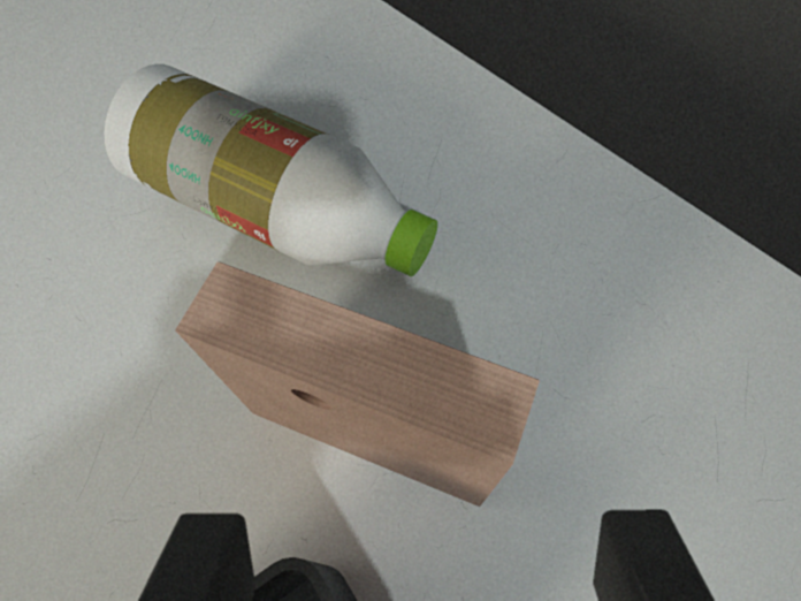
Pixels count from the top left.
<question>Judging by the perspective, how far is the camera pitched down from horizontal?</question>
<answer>about 65 deg</answer>
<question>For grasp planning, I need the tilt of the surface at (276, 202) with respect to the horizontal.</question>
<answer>about 44 deg</answer>
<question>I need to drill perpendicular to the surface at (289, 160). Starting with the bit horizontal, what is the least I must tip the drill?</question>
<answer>about 83 deg</answer>
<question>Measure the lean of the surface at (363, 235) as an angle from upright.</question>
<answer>about 35 deg</answer>
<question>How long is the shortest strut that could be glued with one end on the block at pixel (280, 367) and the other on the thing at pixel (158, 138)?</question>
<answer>about 4.4 centimetres</answer>
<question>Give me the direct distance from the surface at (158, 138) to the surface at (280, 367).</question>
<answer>about 16.0 centimetres</answer>
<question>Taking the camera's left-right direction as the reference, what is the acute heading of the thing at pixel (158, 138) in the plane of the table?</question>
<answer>about 29 deg</answer>
